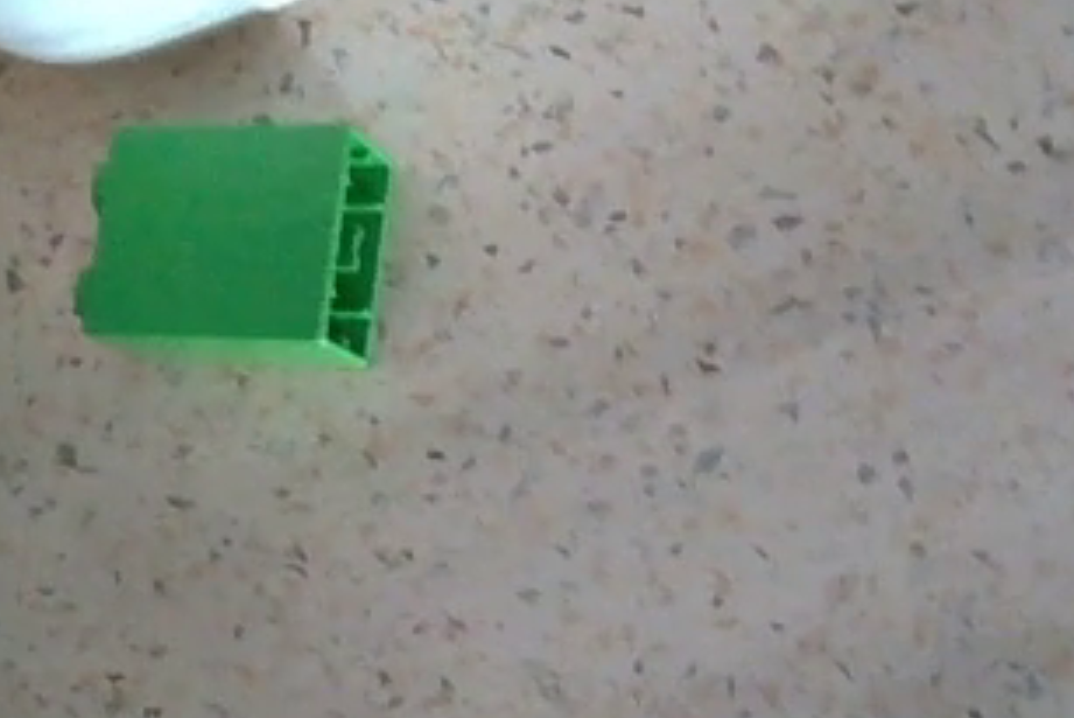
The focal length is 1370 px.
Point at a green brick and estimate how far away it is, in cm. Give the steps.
Pixel: (239, 236)
Endpoints: (101, 228), (383, 252)
Size in the image = sqrt((383 - 101)^2 + (252 - 228)^2) = 283 px
Actual size ≈ 4.0 cm
Depth = focal length * actual size / size in the image = 1370 * 4.0 / 283 = 19.4 cm
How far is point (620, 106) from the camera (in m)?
0.195
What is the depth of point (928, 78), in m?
0.185
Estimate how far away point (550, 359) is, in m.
0.191
